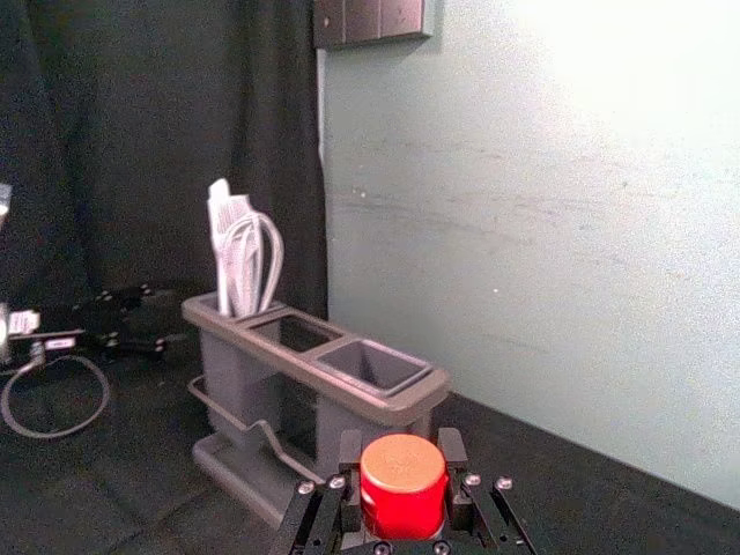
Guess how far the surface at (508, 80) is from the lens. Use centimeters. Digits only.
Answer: 74.2
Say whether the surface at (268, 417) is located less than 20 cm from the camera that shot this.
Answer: no
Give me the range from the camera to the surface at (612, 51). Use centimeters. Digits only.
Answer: 63.9
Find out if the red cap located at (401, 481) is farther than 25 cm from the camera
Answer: no
